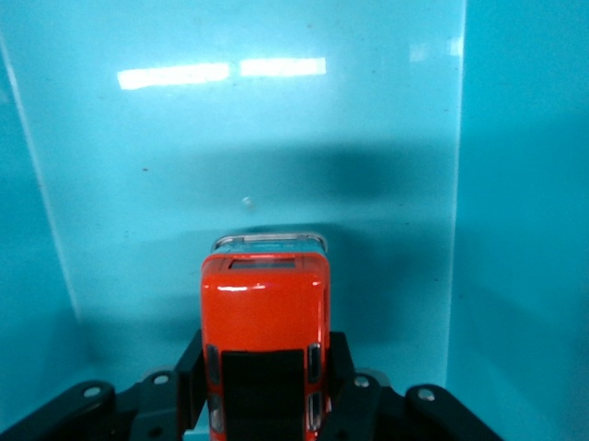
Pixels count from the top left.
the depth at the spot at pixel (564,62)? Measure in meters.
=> 0.115 meters.
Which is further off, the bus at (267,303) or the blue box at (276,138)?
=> The blue box.
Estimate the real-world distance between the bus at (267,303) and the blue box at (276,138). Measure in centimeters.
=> 9.1 centimeters.
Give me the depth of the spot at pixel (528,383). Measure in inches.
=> 5.7 inches.
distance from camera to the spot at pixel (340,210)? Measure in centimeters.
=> 19.2 centimeters.
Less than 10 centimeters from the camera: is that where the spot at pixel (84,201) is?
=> Nope.
